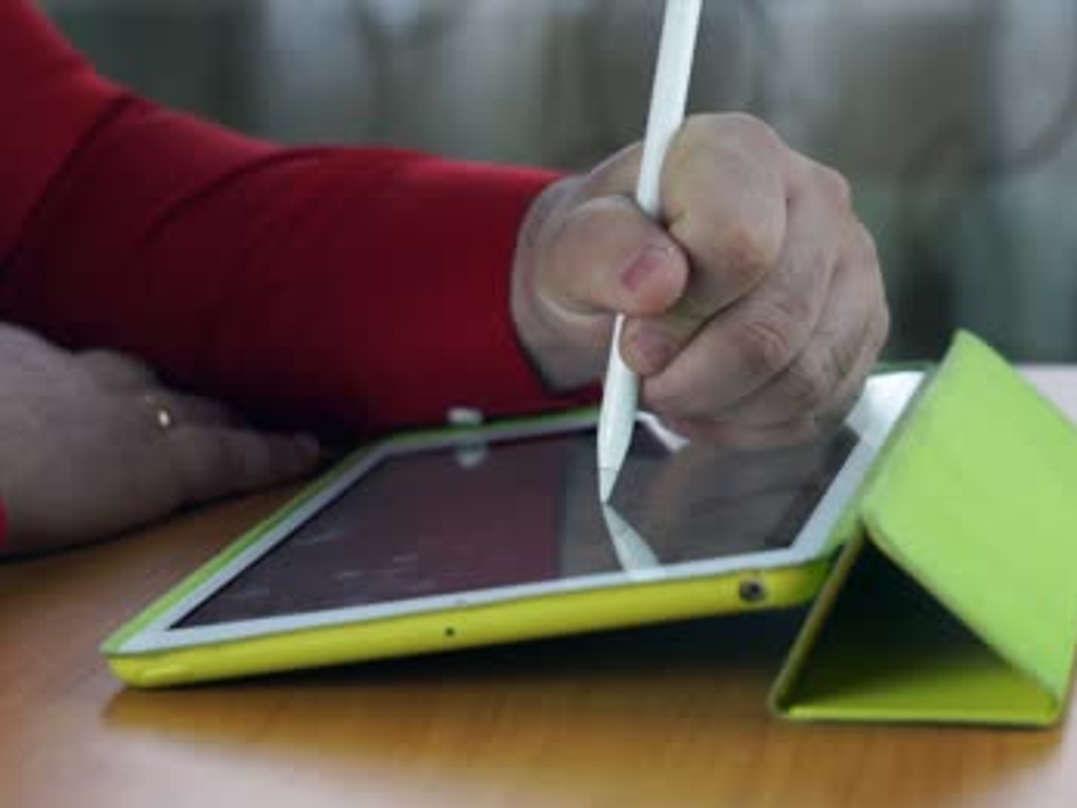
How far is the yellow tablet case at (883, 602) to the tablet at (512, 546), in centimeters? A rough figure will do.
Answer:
That's roughly 9 centimeters.
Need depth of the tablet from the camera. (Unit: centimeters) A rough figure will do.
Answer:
Depth: 81 centimeters.
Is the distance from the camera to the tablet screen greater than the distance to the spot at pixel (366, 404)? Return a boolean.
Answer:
false
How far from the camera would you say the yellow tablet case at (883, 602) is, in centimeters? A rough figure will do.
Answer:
Roughly 78 centimeters from the viewpoint.
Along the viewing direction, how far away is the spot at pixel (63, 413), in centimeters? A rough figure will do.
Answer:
Estimated at 95 centimeters.
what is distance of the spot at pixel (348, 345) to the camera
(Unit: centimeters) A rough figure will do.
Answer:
It's about 107 centimeters away.
